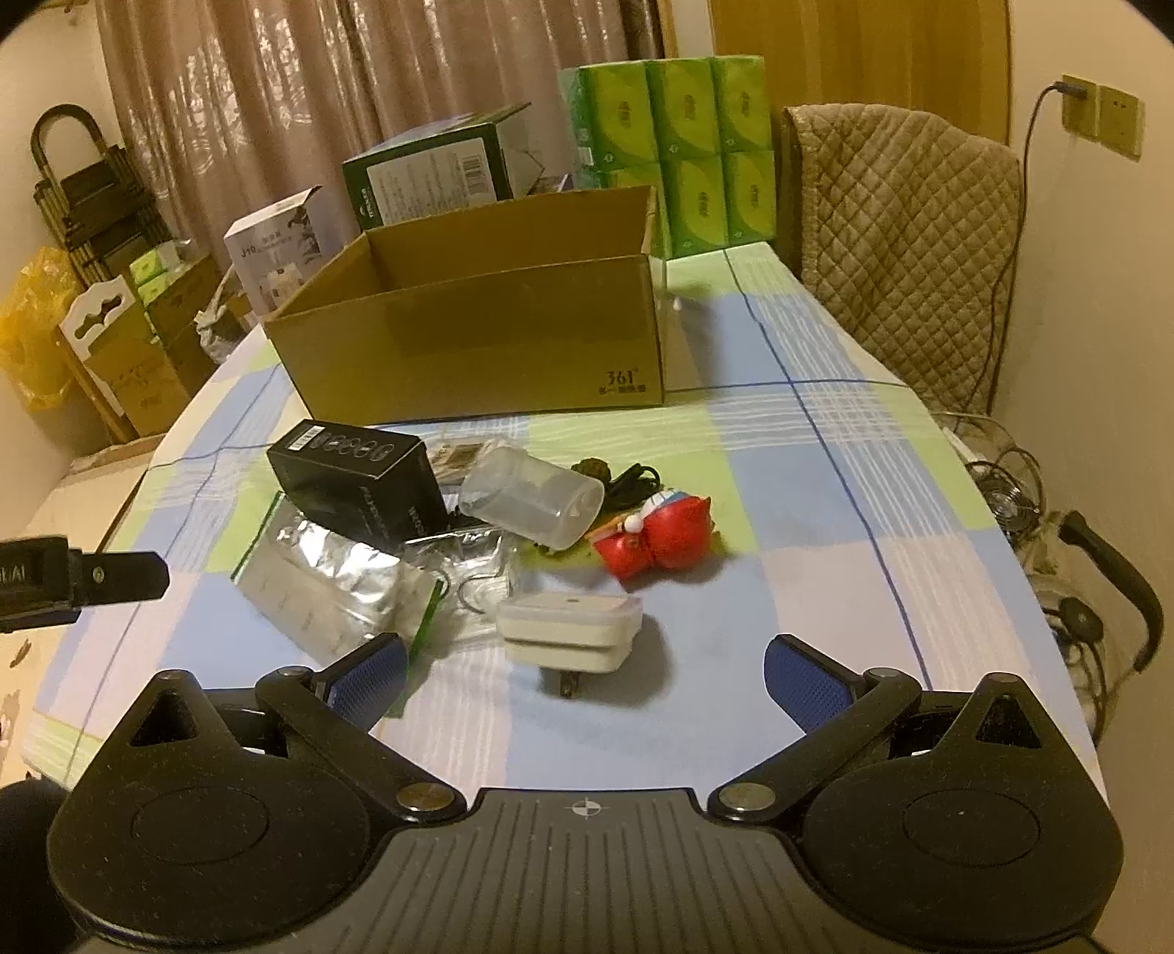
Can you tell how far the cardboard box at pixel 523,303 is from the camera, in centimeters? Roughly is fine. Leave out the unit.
37
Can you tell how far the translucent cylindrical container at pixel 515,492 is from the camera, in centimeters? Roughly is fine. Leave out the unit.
32
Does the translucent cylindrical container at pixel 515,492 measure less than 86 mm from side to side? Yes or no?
yes
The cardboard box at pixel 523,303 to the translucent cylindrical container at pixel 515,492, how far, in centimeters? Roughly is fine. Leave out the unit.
15
